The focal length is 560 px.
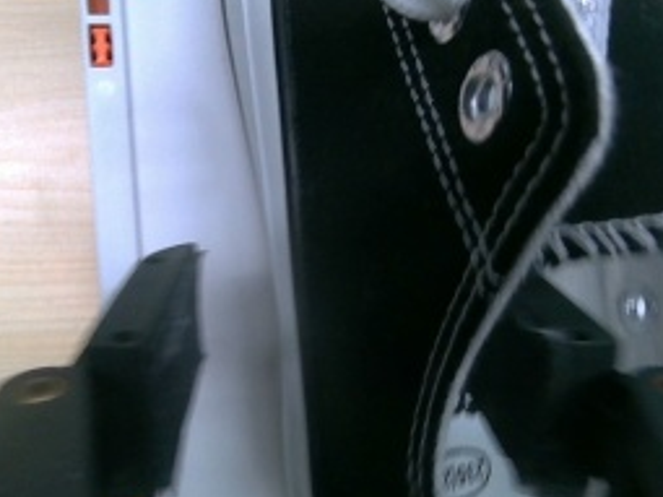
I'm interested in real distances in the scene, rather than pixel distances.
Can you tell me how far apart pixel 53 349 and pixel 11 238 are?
0.061 m

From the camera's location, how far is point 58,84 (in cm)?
27.4

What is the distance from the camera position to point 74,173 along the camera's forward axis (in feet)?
0.909

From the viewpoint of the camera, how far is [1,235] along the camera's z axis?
26.6 centimetres

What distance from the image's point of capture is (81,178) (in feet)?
0.913

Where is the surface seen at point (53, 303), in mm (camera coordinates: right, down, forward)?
(-142, 28, 274)

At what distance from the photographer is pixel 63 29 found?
0.275 metres

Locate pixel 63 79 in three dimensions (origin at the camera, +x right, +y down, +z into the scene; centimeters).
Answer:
(-13.7, -8.7, 27.5)

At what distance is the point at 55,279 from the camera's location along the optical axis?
10.79 inches

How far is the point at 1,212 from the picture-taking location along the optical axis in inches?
10.48

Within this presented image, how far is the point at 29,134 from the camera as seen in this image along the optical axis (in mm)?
270

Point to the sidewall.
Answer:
(276, 251)
